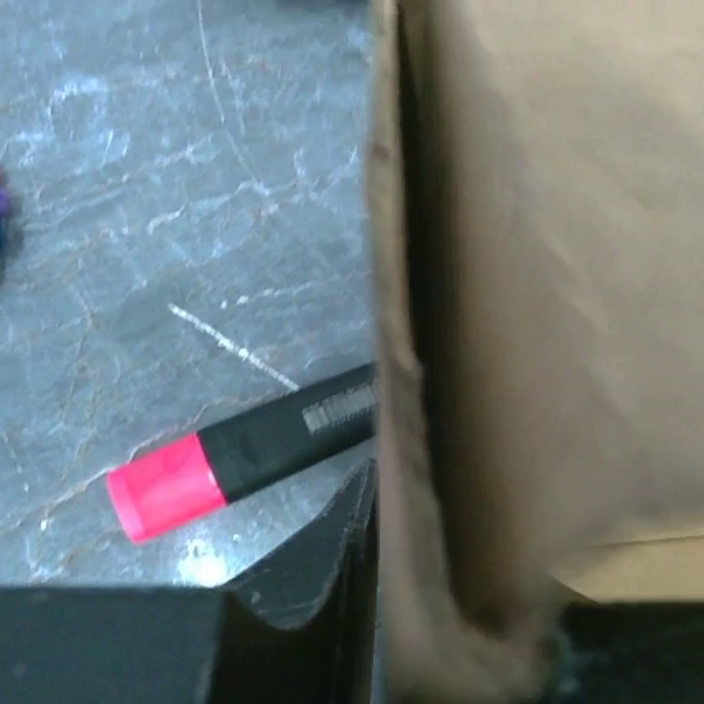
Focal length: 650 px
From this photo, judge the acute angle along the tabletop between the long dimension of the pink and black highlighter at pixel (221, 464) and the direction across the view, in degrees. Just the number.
25
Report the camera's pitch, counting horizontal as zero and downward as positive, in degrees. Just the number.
76
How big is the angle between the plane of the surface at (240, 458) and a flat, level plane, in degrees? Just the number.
4
